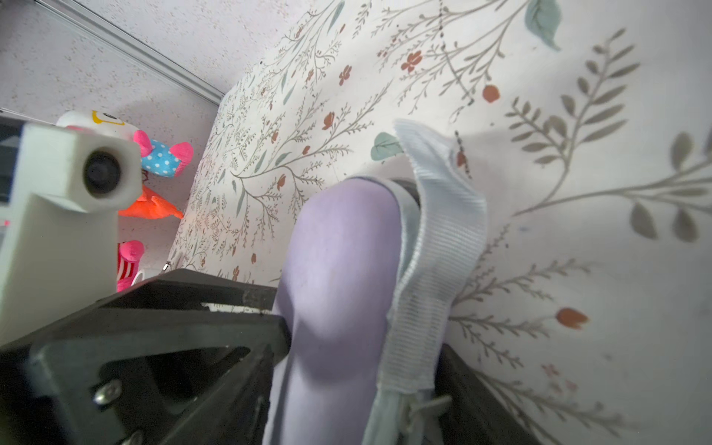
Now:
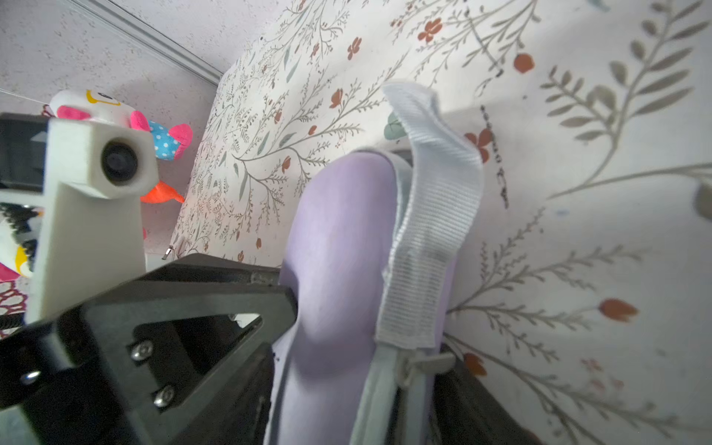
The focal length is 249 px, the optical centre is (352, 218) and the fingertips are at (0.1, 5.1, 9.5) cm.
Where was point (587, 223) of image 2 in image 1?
[545, 238]
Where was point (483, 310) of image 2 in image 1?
[457, 321]
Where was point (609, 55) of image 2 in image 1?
[561, 89]
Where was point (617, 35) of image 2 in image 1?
[567, 72]
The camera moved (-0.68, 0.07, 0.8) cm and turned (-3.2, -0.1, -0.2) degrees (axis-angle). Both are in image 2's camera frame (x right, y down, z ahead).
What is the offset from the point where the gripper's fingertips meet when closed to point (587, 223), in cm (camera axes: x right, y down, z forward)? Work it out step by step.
In image 1: (545, 238)
Lens distortion: small
Corrected for the turn = (545, 238) rotated by (3.2, 0.1, 0.2) degrees = (545, 225)
Parallax in x = 545 - 587 = -42 px
Pixels from centre = 545 - 352 = 193 px
Depth = (focal length * move right - pixels from centre * move ahead) / parallax = (249 * (-0.68) - 193 * 0.8) / (-42) = (-169.32 - 154.4) / (-42) = -323.72 / (-42) = 7.7 cm
Right of the camera = (x - centre x) * depth / focal length = (587 - 352) * 7.7 / 249 = 7.3 cm
Down from the camera = (y - centre y) * depth / focal length = (223 - 218) * 7.7 / 249 = 0.2 cm
From the fingertips = (right, down, depth) - fingertips = (7.3, 0.2, 7.7) - (0.1, 5.1, 9.5) = (7.2, -4.9, -1.8) cm
Between the fingers? no
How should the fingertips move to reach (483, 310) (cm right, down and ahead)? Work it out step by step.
In image 1: (457, 321)
Lens distortion: small
Corrected for the turn = (457, 321) rotated by (3.2, 0.1, 0.2) degrees = (455, 305)
Parallax in x = 455 - 483 = -28 px
Pixels from centre = 455 - 352 = 103 px
Depth = (focal length * move right - pixels from centre * move ahead) / parallax = (249 * (-0.68) - 103 * 0.8) / (-28) = (-169.32 - 82.4) / (-28) = -251.72 / (-28) = 9.0 cm
Right of the camera ≈ 4.7 cm
Down from the camera ≈ 3.1 cm
From the fingertips = (right, down, depth) - fingertips = (4.7, 3.1, 9.0) - (0.1, 5.1, 9.5) = (4.6, -2.0, -0.5) cm
Between the fingers? no
